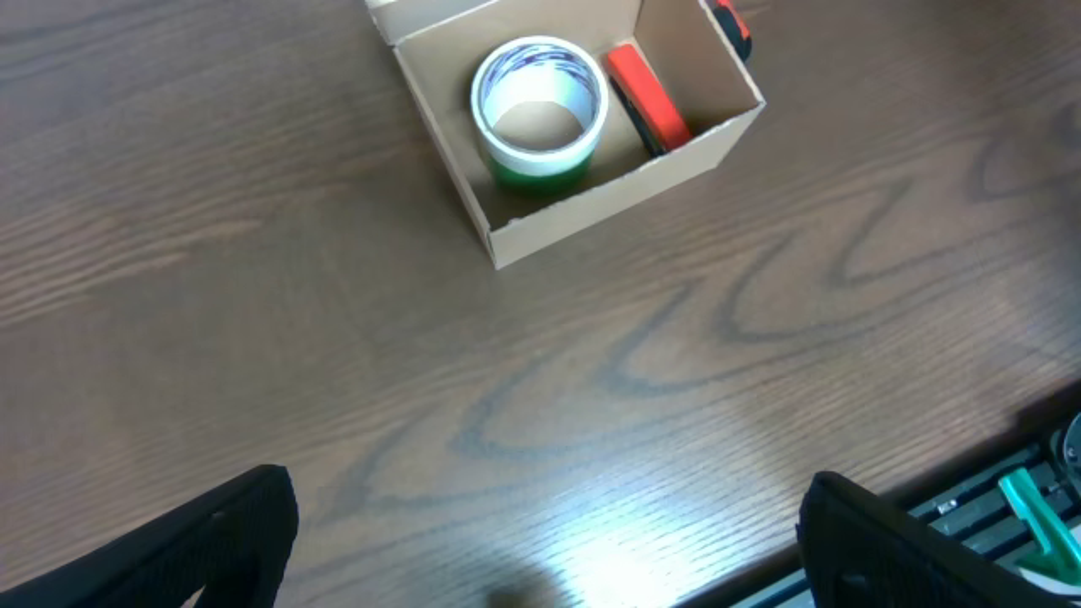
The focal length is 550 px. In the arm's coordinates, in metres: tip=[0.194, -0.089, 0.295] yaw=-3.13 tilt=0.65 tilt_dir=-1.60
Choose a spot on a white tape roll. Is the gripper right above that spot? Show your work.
White tape roll: pixel (537, 68)
Where the gripper would land: (530, 431)
Error right in the picture ≈ 0.003 m
Error up in the picture ≈ 0.253 m
Picture right, in the arm's axes = (cos(yaw), sin(yaw)) = (cos(-3.13), sin(-3.13)) = (-1.000, -0.012)
Picture up, in the arm's axes = (-sin(yaw), cos(yaw)) = (0.012, -1.000)
Move = error right × picture right + error up × picture up = 0.003 × (-1.000, -0.012) + 0.253 × (0.012, -1.000) = (0.000, -0.253) m
Target = tip + move = (0.194, -0.089) + (0.000, -0.253) = (0.194, -0.342) m
Distance to move = √(0.000² + (-0.253)²) = 0.253 m
Lined up (within 0.02 m)? 0.253 ≥ 0.02, so no
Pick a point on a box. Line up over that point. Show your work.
Box: pixel (441, 32)
Where the gripper would land: (530, 431)
Error right in the picture ≈ -0.059 m
Error up in the picture ≈ 0.250 m
Picture right, in the arm's axes = (cos(yaw), sin(yaw)) = (cos(-3.13), sin(-3.13)) = (-1.000, -0.012)
Picture up, in the arm's axes = (-sin(yaw), cos(yaw)) = (0.012, -1.000)
Move = error right × picture right + error up × picture up = -0.059 × (-1.000, -0.012) + 0.250 × (0.012, -1.000) = (0.062, -0.249) m
Target = tip + move = (0.194, -0.089) + (0.062, -0.249) = (0.256, -0.338) m
Distance to move = √(0.062² + (-0.249)²) = 0.257 m
Lined up to begin with (within 0.02 m)? 0.257 ≥ 0.02, so no
